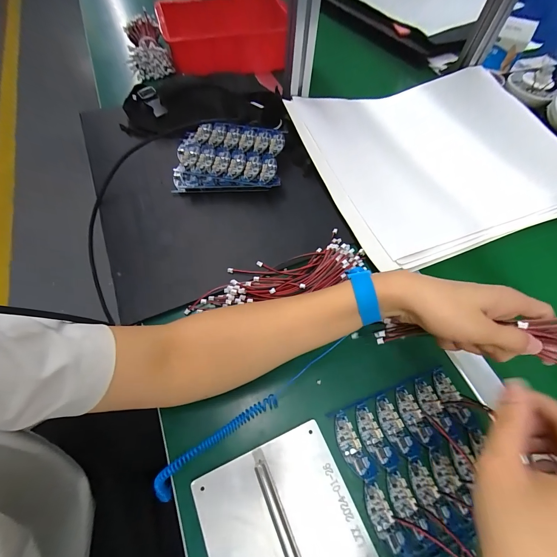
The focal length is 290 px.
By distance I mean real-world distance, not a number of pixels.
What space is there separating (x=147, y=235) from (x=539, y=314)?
49.4 cm

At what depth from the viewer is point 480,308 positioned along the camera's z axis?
0.802 ft

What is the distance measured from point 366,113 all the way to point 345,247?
41.6cm

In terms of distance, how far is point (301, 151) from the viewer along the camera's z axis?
0.539m

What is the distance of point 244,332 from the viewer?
292 millimetres

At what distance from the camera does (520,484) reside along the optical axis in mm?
178

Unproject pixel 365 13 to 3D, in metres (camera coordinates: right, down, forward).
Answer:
(0.226, -0.690, 0.759)

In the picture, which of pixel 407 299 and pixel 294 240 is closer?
pixel 407 299

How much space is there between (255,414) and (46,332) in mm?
223

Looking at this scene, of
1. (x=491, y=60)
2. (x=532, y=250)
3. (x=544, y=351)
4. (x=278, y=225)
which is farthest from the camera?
(x=491, y=60)

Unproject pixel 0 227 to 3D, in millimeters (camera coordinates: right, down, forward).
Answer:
(-1680, -309, 1759)

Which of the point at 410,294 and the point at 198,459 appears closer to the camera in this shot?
the point at 410,294

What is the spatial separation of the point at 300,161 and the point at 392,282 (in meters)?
0.345

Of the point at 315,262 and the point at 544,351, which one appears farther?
the point at 315,262

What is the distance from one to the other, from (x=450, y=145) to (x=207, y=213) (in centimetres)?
57.0

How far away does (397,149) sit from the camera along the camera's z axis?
2.230ft

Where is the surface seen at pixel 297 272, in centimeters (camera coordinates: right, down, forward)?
(2.7, -0.8, 41.3)

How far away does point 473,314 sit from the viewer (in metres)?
0.246

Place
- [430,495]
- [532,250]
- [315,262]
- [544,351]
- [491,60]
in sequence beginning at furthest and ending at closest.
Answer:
[491,60] → [532,250] → [315,262] → [430,495] → [544,351]

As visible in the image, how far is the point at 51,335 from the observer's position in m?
0.228

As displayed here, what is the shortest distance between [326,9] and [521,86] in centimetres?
56.8

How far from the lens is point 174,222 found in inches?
18.51

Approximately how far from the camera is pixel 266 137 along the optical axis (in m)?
0.526
